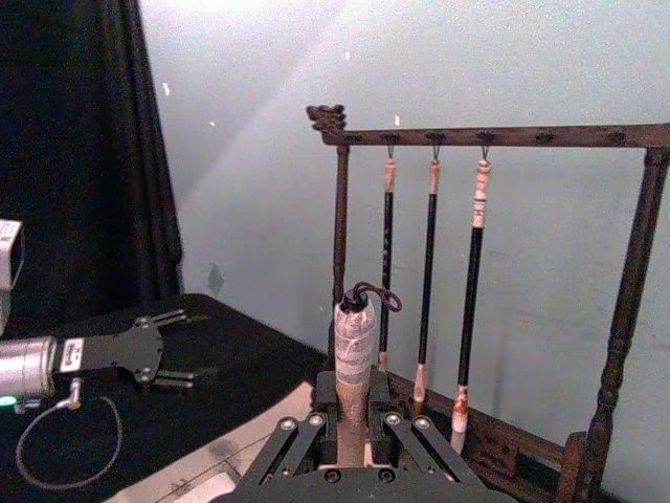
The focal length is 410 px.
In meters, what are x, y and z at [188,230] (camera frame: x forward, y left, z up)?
(0.954, 0.333, 0.051)

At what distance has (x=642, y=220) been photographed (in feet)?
0.823

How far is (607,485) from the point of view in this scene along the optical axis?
1.338 feet

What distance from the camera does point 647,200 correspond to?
0.247 metres

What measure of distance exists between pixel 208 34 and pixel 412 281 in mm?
580

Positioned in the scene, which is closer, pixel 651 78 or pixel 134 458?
pixel 651 78

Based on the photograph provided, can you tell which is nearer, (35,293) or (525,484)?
(525,484)

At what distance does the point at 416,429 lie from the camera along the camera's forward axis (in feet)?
0.435

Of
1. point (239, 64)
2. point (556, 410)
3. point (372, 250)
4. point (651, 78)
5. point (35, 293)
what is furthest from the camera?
point (35, 293)

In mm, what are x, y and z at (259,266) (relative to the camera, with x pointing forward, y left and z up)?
(779, 139, -28)

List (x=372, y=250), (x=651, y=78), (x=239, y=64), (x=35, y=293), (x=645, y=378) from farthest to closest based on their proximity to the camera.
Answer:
1. (x=35, y=293)
2. (x=239, y=64)
3. (x=372, y=250)
4. (x=645, y=378)
5. (x=651, y=78)

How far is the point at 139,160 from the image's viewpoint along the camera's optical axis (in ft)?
3.064

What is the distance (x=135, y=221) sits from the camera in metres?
0.951

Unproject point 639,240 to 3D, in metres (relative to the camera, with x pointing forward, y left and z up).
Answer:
(0.253, -0.190, 0.007)

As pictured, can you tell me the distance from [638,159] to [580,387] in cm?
22.2

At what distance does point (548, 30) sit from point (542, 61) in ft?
0.082

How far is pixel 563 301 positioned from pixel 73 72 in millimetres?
986

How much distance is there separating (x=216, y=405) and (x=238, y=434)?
74 millimetres

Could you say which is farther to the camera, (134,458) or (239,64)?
(239,64)

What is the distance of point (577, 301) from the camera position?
0.393 metres

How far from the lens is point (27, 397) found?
380 millimetres

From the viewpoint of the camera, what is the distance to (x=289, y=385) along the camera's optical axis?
1.937 ft

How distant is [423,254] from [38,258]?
2.661 ft
